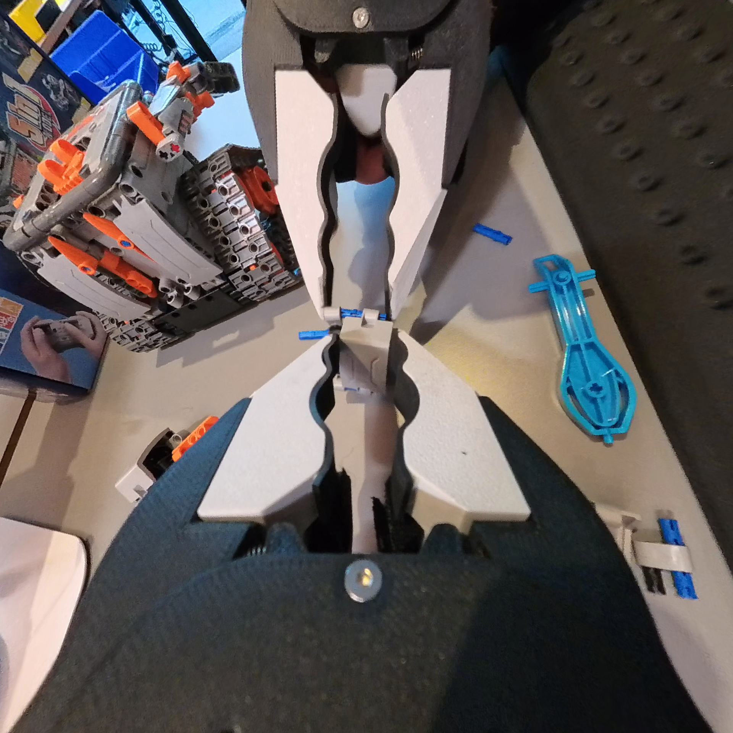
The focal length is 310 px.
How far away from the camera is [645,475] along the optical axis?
0.122 meters

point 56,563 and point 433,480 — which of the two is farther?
point 56,563

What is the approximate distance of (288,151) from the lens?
0.131 m

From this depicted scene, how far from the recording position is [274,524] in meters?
0.063

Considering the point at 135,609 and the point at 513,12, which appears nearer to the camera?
the point at 135,609

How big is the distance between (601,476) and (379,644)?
12.8 centimetres

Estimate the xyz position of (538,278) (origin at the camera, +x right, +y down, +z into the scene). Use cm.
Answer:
(9.3, -4.8, 16.7)

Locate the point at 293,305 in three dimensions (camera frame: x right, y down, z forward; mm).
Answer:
(-55, -45, 229)

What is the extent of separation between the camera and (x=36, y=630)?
0.682 feet

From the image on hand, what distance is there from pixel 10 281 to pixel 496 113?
15.63 inches

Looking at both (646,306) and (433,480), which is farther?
(646,306)

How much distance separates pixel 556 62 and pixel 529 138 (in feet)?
0.135

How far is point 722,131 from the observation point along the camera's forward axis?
0.450ft

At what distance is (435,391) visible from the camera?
9.5 centimetres

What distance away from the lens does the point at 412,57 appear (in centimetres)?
12.3

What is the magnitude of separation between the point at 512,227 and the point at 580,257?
0.042 metres

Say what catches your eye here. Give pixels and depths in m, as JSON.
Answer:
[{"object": "printed box", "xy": [43, 344], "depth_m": 0.262}, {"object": "dark dotted mat", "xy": [654, 159], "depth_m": 0.145}, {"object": "short blue pin", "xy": [492, 233], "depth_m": 0.181}]

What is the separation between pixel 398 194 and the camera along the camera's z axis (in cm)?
13.2
